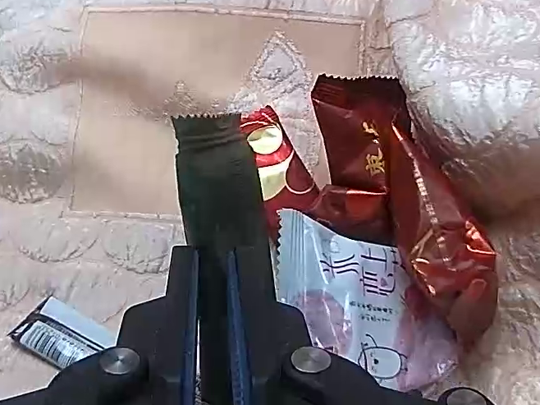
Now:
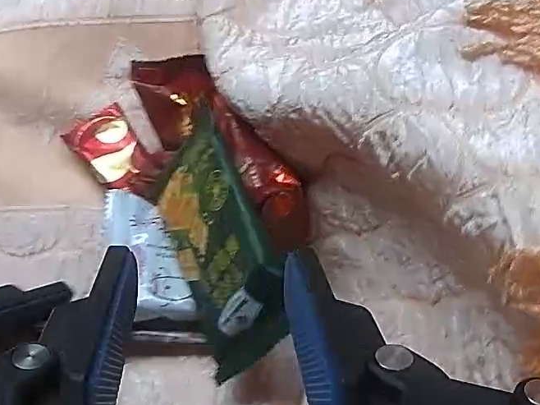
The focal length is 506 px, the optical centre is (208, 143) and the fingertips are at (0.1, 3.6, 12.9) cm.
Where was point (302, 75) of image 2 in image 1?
[537, 102]
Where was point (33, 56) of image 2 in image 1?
[170, 42]
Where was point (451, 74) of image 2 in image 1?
out of view
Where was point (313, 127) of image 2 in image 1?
out of view
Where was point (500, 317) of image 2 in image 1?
out of view
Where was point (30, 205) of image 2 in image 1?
[159, 214]
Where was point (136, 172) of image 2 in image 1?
[295, 192]
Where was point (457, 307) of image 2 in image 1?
out of view
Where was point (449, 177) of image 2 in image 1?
out of view
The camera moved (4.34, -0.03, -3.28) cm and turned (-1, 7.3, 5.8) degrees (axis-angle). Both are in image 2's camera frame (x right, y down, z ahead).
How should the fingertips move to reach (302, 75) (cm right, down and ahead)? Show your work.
Same point in image 1: (537, 102)
Lens distortion: too large to triangulate
Depth by eye: about 16.2 cm
Right of the camera = (x - centre x) * depth / focal length = (302 - 208) * 16.2 / 506 = 3.0 cm
Down from the camera = (y - centre y) * depth / focal length = (75 - 143) * 16.2 / 506 = -2.2 cm
Offset = (right, down, depth) - fingertips = (3.0, -2.2, 16.2) - (0.1, 3.6, 12.9) = (2.9, -5.8, 3.3) cm
Between the fingers? no
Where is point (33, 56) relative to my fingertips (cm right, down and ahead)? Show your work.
Same point in image 1: (170, 42)
Lens distortion: too large to triangulate
Depth by eye: about 25.5 cm
Right of the camera: about -9.3 cm
Down from the camera: about -4.6 cm
Offset = (right, down, depth) - fingertips = (-9.3, -4.6, 25.5) - (0.1, 3.6, 12.9) = (-9.4, -8.2, 12.6) cm
Between the fingers? no
